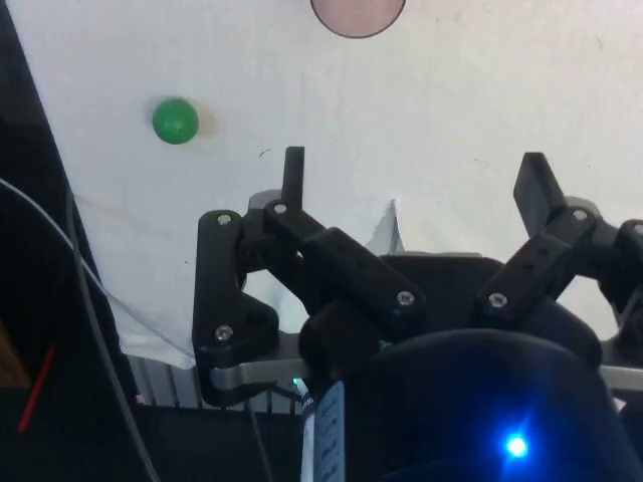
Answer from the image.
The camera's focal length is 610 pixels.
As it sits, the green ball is 0.04 meters tall.
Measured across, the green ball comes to 0.04 meters.
